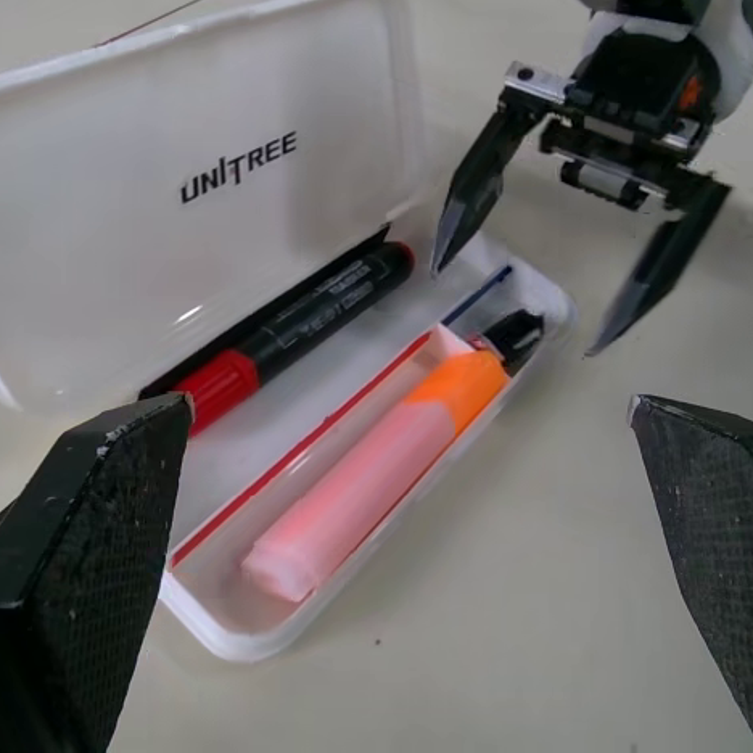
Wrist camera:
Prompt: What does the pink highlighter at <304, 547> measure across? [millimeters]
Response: around 21 mm

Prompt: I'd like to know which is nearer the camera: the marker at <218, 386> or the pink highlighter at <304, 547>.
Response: the pink highlighter

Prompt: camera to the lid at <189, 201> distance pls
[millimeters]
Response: around 198 mm

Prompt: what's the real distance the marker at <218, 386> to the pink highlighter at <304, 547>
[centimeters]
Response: around 6.0 cm

